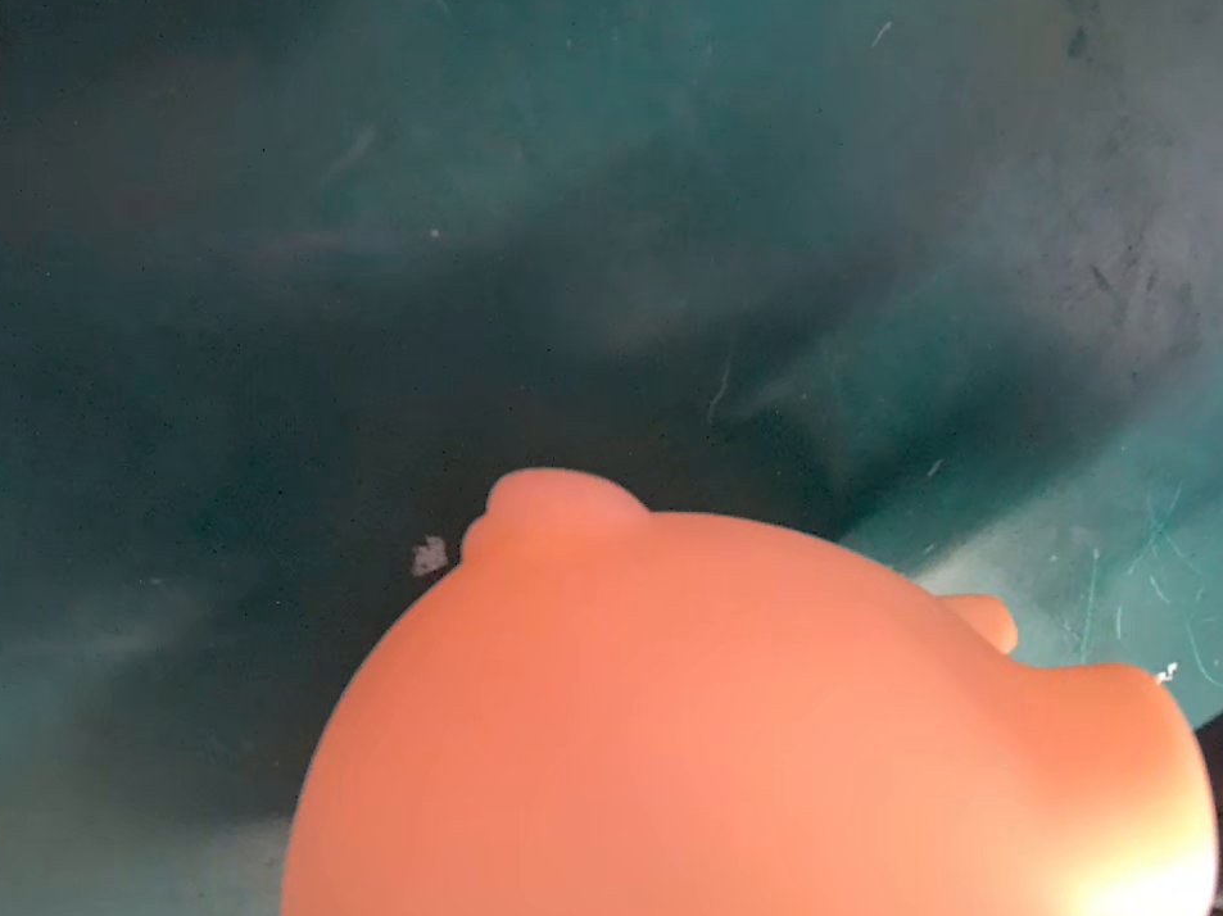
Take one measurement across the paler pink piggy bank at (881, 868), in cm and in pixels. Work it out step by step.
True size ≈ 9.9 cm
Opposite edges: (290, 849), (1213, 879)
Size in pixels = √((1213 - 290)² + (879 - 849)²) = 923 px
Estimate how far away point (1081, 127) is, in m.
0.17
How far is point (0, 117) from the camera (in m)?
0.11
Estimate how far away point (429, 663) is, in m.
0.10
